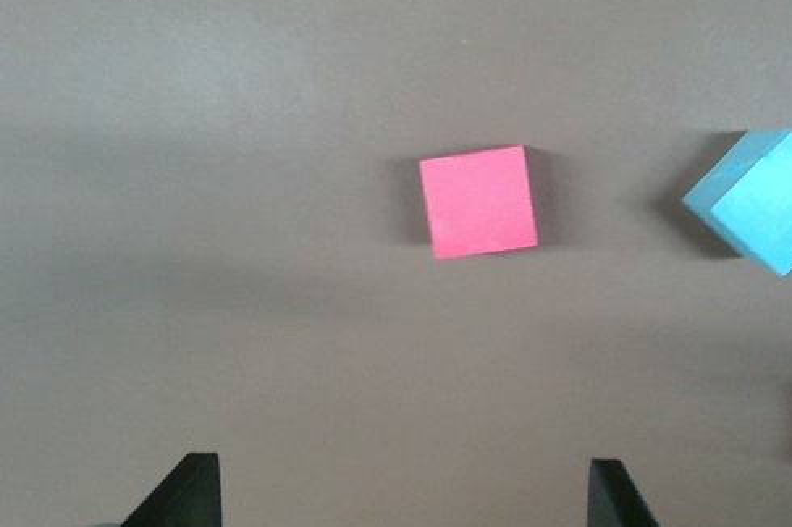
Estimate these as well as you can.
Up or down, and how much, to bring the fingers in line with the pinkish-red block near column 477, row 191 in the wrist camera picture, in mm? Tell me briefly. 81 mm up relative to the gripper axis.
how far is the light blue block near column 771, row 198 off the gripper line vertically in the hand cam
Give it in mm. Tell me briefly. Roughly 77 mm up.
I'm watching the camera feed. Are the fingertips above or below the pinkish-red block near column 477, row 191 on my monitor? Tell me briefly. In the photo, the fingertips are below the pinkish-red block near column 477, row 191.
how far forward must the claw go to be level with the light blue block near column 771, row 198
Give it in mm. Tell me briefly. Roughly 195 mm.
